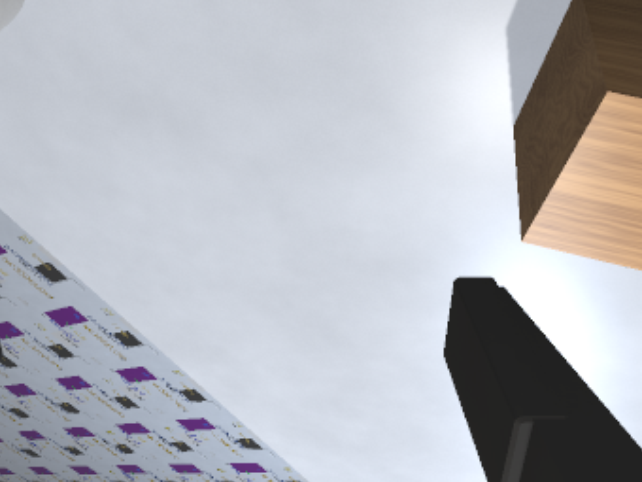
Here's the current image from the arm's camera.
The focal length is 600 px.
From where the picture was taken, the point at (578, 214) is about 16.3 cm away.
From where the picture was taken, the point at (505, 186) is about 22.9 cm away.
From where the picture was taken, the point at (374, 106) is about 21.2 cm away.
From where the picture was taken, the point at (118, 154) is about 25.6 cm away.
